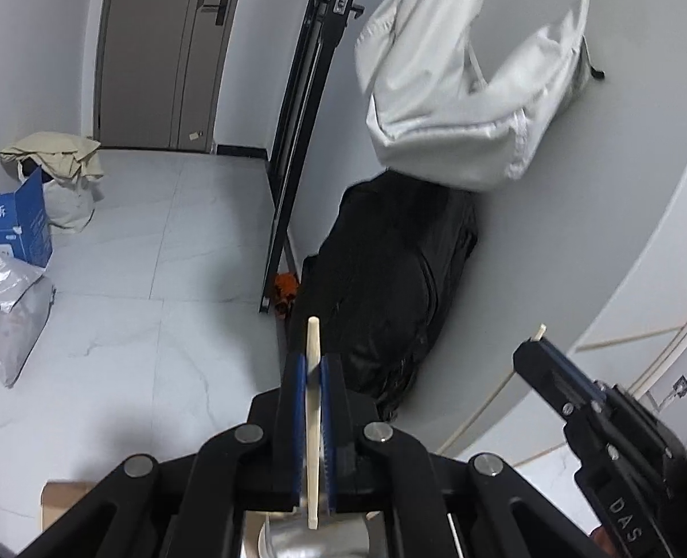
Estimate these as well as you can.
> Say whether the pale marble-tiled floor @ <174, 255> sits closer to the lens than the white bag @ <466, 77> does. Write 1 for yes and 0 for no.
0
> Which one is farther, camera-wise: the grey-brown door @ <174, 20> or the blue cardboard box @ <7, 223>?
Ranking the grey-brown door @ <174, 20> and the blue cardboard box @ <7, 223> by depth, the farther comes out as the grey-brown door.
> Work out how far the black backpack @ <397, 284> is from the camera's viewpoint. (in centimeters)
The black backpack @ <397, 284> lies at roughly 43.3 centimeters from the camera.
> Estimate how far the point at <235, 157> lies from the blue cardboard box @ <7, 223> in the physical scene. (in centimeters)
Between the blue cardboard box @ <7, 223> and the point at <235, 157>, the distance is 162.2 centimeters.
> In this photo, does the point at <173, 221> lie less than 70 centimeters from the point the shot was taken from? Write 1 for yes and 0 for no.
0
